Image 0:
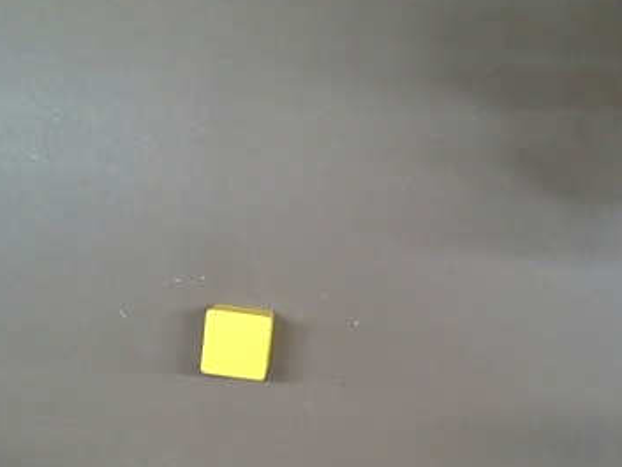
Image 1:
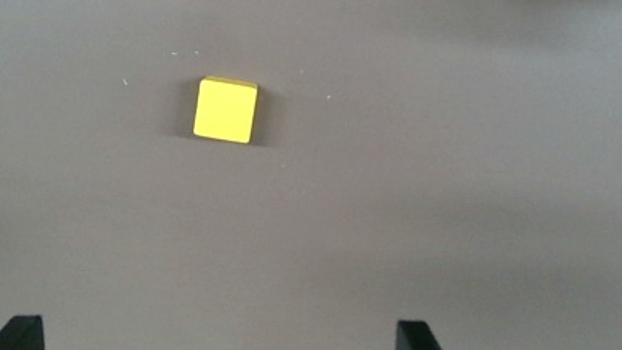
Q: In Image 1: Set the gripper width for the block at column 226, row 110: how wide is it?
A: 2.1 inches.
